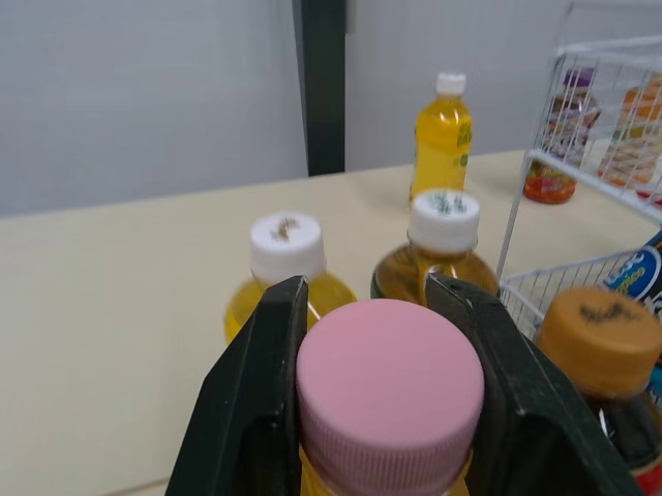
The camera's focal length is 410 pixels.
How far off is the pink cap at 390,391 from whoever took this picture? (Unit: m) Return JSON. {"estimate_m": 0.064}
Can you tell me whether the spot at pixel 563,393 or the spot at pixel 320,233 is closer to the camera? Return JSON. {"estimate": "spot at pixel 563,393"}
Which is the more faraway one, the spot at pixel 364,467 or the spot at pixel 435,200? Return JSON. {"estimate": "spot at pixel 435,200"}
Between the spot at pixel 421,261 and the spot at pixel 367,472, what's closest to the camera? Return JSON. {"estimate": "spot at pixel 367,472"}
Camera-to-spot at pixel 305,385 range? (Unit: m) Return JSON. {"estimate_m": 0.066}
